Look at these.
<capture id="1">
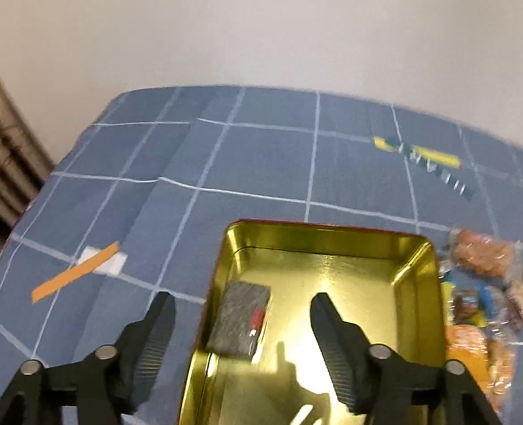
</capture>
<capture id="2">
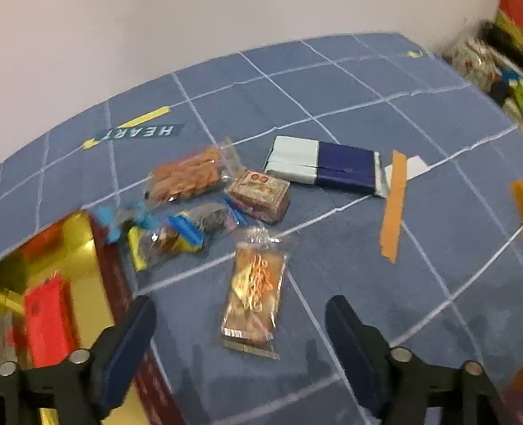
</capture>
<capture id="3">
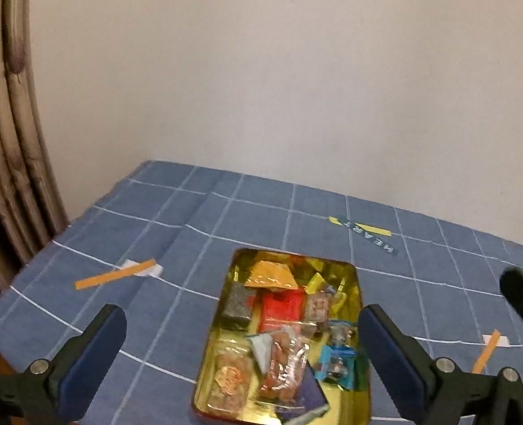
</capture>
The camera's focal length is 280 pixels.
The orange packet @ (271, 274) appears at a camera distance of 14.3 inches.
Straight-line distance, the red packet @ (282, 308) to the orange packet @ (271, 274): 1.9 inches.
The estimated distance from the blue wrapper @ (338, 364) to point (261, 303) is 5.2 inches.
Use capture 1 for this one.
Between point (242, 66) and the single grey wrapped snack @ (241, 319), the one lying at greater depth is point (242, 66).
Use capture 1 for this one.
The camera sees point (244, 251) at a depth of 10.0 inches.
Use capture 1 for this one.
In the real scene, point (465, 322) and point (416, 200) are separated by 5.9 inches, point to point.
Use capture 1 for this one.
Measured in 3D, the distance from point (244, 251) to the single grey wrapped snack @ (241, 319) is 2.9 inches.
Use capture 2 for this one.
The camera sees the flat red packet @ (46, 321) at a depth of 7.2 inches.
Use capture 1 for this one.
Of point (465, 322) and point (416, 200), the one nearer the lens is point (465, 322).
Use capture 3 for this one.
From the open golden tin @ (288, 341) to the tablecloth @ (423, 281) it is 12.0 inches.
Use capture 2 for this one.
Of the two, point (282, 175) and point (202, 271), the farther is point (282, 175).
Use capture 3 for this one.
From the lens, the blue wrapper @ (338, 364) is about 10.6 inches away.
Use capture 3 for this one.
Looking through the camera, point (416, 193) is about 23.3 inches away.
